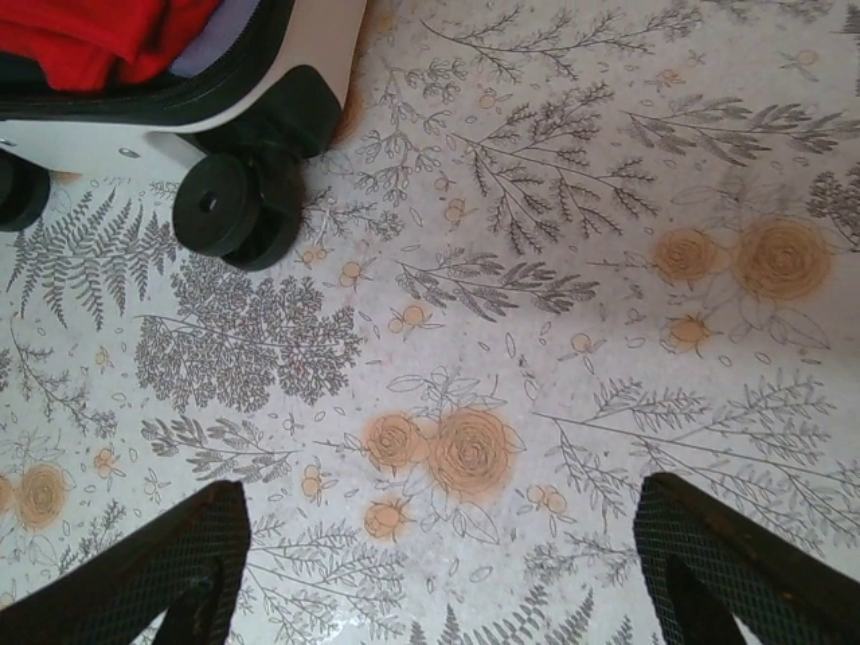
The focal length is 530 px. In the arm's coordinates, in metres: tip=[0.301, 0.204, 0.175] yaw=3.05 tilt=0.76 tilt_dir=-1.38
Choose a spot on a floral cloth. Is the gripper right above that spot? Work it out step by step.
Floral cloth: at (566, 282)
Going straight down, the gripper lands at: (530, 475)
Error right in the picture ≈ 0.023 m
Error up in the picture ≈ 0.095 m
Picture right, in the arm's axes = (cos(yaw), sin(yaw)) = (cos(3.05), sin(3.05)) = (-0.996, 0.091)
Picture up, in the arm's axes = (-sin(yaw), cos(yaw)) = (-0.091, -0.996)
Move = error right × picture right + error up × picture up = 0.023 × (-0.996, 0.091) + 0.095 × (-0.091, -0.996) = (-0.032, -0.093) m
Goal = tip + move = (0.301, 0.204) + (-0.032, -0.093) = (0.269, 0.111) m
Length of the move = √((-0.032)² + (-0.093)²) = 0.098 m
Lined up (within 0.02 m)? 0.098 ≥ 0.02, so no
